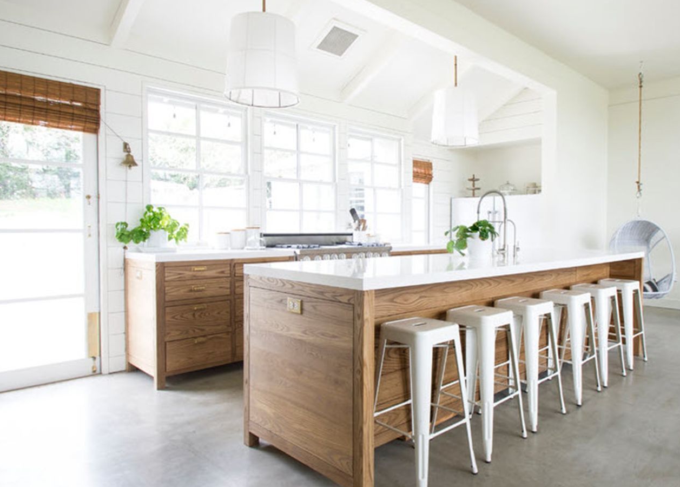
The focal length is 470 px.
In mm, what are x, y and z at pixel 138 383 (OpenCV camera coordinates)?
(-1539, 1077, 3798)

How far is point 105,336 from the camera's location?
13.4 ft

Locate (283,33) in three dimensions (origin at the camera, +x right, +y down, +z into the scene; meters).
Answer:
(-0.34, -1.30, 2.96)

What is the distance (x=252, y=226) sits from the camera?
192 inches

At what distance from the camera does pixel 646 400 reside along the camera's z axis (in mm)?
3048

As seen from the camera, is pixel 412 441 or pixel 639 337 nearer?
pixel 412 441

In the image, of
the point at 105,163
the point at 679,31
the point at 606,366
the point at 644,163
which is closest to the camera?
the point at 606,366

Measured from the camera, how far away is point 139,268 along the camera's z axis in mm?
3902

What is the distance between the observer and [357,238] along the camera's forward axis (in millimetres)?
5574

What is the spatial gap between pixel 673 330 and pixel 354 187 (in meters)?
4.07

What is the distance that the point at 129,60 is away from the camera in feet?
13.6

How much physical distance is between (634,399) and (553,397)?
1.76ft

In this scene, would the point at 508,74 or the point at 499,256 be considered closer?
the point at 499,256

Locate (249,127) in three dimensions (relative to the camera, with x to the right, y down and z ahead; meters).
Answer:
(-0.90, -1.17, 4.90)

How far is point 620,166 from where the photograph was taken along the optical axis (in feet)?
22.4

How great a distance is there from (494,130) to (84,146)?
5.58 meters

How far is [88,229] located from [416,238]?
456 cm

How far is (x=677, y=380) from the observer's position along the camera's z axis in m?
3.43

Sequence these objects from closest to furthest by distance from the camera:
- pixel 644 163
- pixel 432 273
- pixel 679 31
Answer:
pixel 432 273 → pixel 679 31 → pixel 644 163

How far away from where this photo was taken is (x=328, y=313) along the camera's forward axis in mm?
2090

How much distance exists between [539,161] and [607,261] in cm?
427

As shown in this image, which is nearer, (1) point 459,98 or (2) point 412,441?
(2) point 412,441

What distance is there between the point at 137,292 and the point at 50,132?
4.59 feet
